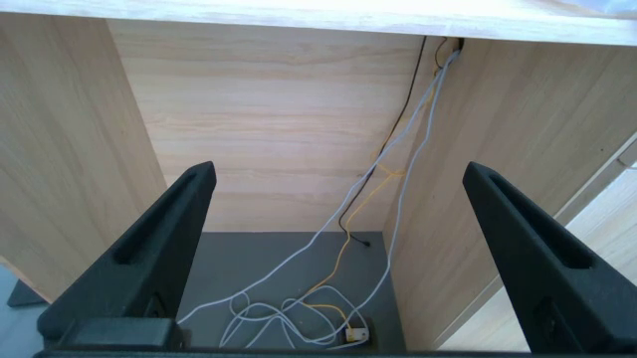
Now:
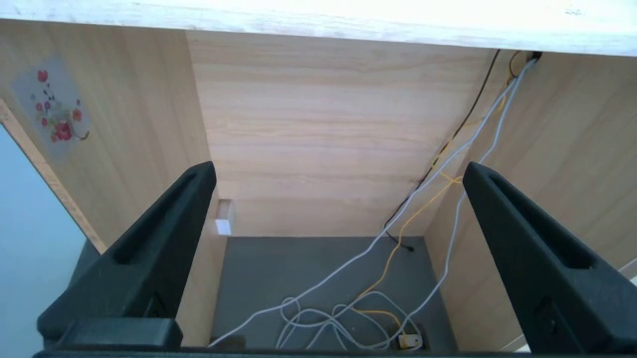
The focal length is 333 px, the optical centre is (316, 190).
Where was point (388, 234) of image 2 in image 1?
[343, 228]
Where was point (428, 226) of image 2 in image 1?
[385, 220]
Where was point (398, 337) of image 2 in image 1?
[345, 331]
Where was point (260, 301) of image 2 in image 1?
[210, 294]
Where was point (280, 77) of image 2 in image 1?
[209, 70]
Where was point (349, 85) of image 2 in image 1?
[280, 78]
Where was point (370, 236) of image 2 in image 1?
[328, 231]
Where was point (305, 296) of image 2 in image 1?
[251, 290]
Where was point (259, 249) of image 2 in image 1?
[214, 243]
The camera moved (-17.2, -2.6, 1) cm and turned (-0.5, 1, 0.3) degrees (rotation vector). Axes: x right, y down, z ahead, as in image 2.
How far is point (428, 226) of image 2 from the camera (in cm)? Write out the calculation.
Same point in image 1: (385, 220)
Lens distortion: small
With the camera's turn undone = (385, 220) rotated by (0.5, -1, -0.3) degrees = (379, 217)
Parallax in x = 379 - 428 = -49 px
Pixels from centre = 379 - 316 = 63 px
Depth = (focal length * move right - pixels from centre * move ahead) / parallax = (333 * (-17.2) - 63 * 1) / (-49) = (-5727.6 - 63) / (-49) = -5790.6 / (-49) = 118.2 cm
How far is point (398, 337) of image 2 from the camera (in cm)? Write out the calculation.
Same point in image 1: (345, 331)
Lens distortion: small
With the camera's turn undone = (345, 331) rotated by (0.5, -1, -0.3) degrees = (340, 327)
Parallax in x = 340 - 398 = -58 px
Pixels from centre = 340 - 316 = 24 px
Depth = (focal length * move right - pixels from centre * move ahead) / parallax = (333 * (-17.2) - 24 * 1) / (-58) = (-5727.6 - 24) / (-58) = -5751.6 / (-58) = 99.2 cm
